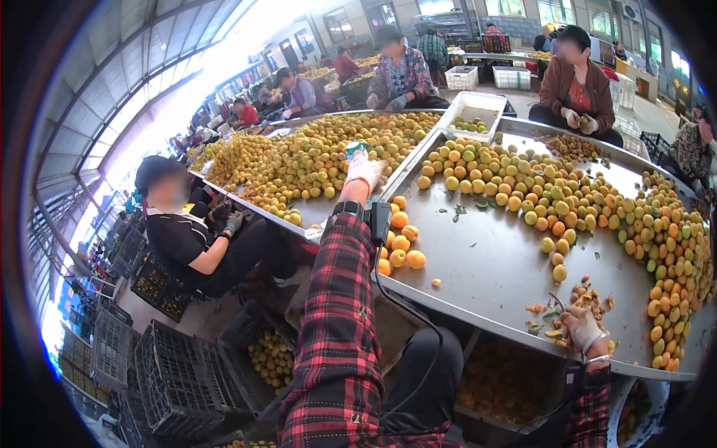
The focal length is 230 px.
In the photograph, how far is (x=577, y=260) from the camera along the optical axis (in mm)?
500

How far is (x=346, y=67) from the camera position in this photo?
12.615ft

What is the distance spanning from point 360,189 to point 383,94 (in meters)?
1.678

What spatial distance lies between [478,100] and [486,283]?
1.073 m

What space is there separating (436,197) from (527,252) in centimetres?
39.1

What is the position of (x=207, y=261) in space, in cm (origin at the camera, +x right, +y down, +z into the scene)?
(-74.5, 14.1, 78.7)

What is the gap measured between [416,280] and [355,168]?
368 millimetres

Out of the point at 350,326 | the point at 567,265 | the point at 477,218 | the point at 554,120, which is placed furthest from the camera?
the point at 554,120

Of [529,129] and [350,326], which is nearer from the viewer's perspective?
[350,326]

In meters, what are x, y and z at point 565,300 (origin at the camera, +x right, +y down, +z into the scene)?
(0.506, 0.194, 0.447)

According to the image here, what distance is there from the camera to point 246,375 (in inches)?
33.74

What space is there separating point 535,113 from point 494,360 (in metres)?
1.350

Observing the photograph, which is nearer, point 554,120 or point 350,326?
point 350,326

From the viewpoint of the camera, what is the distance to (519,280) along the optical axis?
21.23 inches

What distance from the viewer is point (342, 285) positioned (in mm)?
269

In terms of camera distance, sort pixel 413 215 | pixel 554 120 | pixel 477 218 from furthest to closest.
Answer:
pixel 554 120 > pixel 413 215 > pixel 477 218

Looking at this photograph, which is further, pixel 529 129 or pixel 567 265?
pixel 529 129

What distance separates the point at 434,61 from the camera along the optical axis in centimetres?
306.4

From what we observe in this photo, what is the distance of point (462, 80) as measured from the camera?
9.600 feet

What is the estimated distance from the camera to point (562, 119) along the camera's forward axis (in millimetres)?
920

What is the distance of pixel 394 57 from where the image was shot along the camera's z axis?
136.8cm

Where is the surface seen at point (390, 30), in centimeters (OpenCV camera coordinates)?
(7.3, -130.8, 109.2)

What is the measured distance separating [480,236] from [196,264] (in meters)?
1.112
